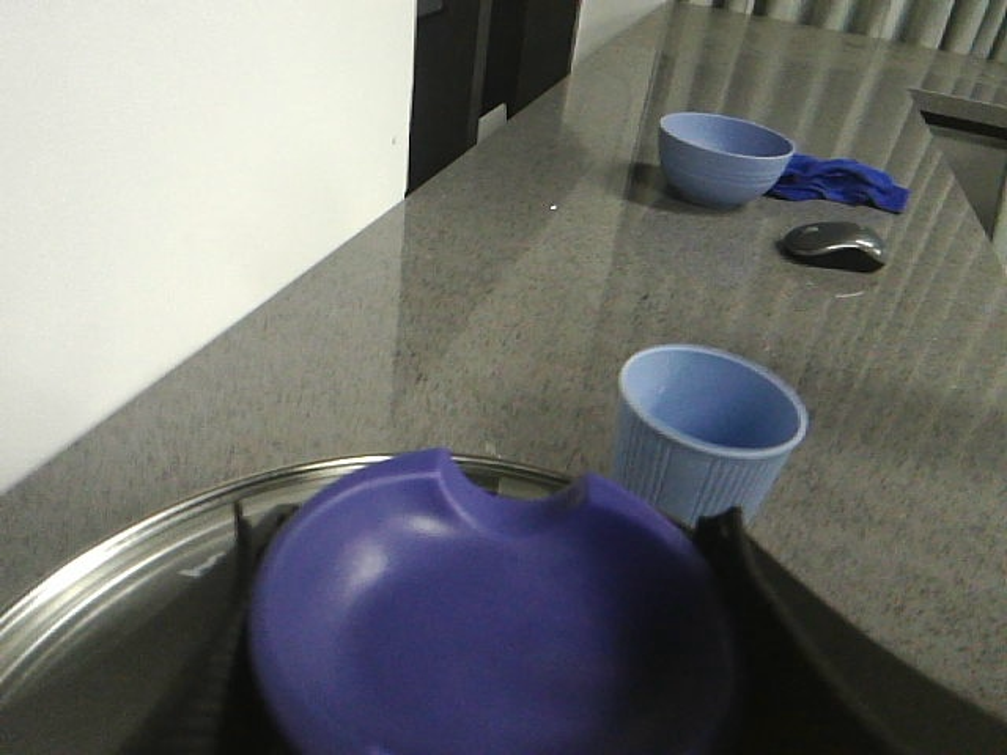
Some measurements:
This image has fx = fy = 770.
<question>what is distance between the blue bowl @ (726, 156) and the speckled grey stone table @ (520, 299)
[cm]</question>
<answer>30.8</answer>
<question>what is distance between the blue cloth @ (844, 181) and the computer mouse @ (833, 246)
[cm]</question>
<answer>22.5</answer>
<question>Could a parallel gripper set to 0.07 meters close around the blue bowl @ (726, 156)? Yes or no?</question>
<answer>No.</answer>
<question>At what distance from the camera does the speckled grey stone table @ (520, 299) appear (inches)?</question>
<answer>24.0</answer>
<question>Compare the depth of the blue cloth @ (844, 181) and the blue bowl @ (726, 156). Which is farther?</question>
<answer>blue cloth</answer>
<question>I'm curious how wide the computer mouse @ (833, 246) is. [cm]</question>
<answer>4.3</answer>
